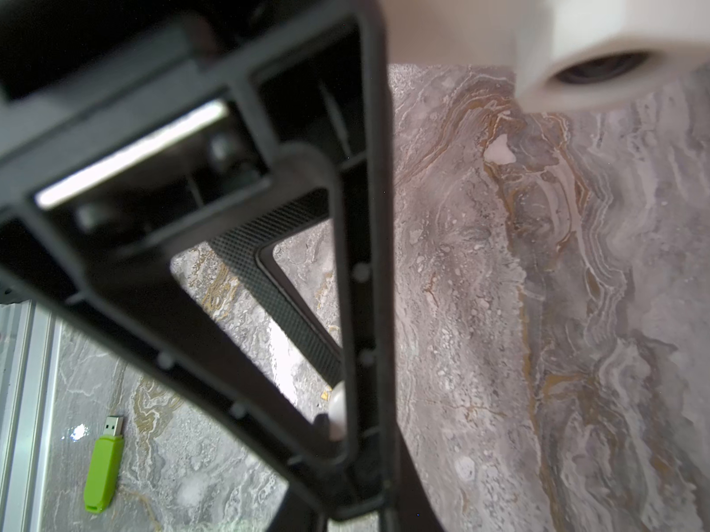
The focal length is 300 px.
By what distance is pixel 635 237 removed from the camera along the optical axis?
16.4cm

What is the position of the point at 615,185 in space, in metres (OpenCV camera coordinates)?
(0.150, -0.043, 0.173)

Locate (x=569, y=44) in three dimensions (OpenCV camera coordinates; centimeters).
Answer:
(4.5, -4.3, 6.2)

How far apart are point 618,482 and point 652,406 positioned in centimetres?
3.7

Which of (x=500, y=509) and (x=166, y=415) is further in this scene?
(x=166, y=415)

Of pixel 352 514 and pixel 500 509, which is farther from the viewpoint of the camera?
pixel 500 509

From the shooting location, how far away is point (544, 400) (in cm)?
15.7

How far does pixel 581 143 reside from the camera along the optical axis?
18.4 cm

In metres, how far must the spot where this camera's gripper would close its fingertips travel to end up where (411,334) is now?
0.094

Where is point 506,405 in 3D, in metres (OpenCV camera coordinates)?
(0.080, 0.069, 0.161)

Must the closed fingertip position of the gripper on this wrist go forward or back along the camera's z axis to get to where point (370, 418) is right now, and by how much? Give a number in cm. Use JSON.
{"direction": "back", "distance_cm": 3.8}

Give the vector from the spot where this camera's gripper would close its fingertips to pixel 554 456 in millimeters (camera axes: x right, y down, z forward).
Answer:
(99, 39, 54)

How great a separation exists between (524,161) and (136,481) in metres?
0.332

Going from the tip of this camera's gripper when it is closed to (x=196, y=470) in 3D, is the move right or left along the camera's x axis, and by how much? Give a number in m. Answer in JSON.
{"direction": "left", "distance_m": 0.105}

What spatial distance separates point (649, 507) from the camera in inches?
5.38

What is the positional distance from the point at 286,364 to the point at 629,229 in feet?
0.705

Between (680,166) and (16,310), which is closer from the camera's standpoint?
(680,166)

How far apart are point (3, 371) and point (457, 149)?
43.5 centimetres

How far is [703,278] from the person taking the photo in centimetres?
15.1

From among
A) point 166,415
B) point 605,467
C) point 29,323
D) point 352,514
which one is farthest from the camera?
point 29,323

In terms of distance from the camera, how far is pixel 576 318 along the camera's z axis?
6.38 inches

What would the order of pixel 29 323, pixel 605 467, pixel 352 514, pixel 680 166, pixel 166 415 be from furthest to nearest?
pixel 29 323 > pixel 166 415 > pixel 680 166 > pixel 605 467 > pixel 352 514

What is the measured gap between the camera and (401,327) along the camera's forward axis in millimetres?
186

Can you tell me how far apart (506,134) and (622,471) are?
182 mm

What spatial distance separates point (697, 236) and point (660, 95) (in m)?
0.084

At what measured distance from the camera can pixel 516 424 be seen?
0.517 feet

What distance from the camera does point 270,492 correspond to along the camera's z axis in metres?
0.182
